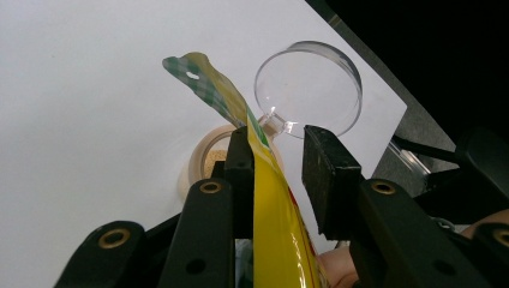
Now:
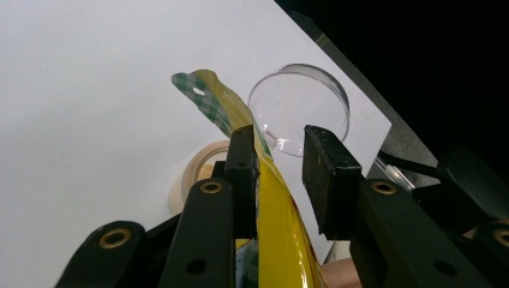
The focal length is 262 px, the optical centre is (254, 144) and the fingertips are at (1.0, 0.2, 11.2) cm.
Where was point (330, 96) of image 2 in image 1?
[342, 75]
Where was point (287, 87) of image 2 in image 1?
[296, 66]
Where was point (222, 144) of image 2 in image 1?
[228, 129]
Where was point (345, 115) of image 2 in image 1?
[357, 96]
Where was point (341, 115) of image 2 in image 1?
[353, 96]
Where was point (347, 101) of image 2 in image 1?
[360, 81]
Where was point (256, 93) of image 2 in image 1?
[263, 73]
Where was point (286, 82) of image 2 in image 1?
[295, 60]
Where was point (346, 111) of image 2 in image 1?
[358, 91]
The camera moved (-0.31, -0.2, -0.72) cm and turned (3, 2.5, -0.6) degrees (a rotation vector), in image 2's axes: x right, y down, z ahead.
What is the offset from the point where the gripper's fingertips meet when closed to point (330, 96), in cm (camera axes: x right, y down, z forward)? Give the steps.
In image 1: (342, 75)
Lens distortion: small
With the camera's turn undone = (342, 75) rotated by (-3, -2.5, 0.6) degrees = (329, 91)
Shift in y = 91 - 96 = -5 px, too small to triangulate
Depth ≈ 18.0 cm
Right of the camera = (x - centre x) × depth / focal length = (330 - 254) × 18.0 / 262 = 5.2 cm
Down from the camera = (y - centre y) × depth / focal length = (96 - 144) × 18.0 / 262 = -3.3 cm
From the fingertips = (right, down, depth) - fingertips = (5.2, -3.3, 18.0) - (1.0, 0.2, 11.2) = (4.2, -3.5, 6.8) cm
Between the fingers? no
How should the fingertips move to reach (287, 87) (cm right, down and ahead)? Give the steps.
In image 1: (296, 66)
Lens distortion: small
With the camera's turn undone = (296, 66) rotated by (-3, -2.5, 0.6) degrees = (285, 82)
Shift in y = 82 - 87 = -5 px, too small to triangulate
Depth ≈ 19.3 cm
Right of the camera = (x - centre x) × depth / focal length = (287 - 254) × 19.3 / 262 = 2.4 cm
Down from the camera = (y - centre y) × depth / focal length = (87 - 144) × 19.3 / 262 = -4.2 cm
From the fingertips = (right, down, depth) - fingertips = (2.4, -4.2, 19.3) - (1.0, 0.2, 11.2) = (1.4, -4.4, 8.1) cm
Between the fingers? no
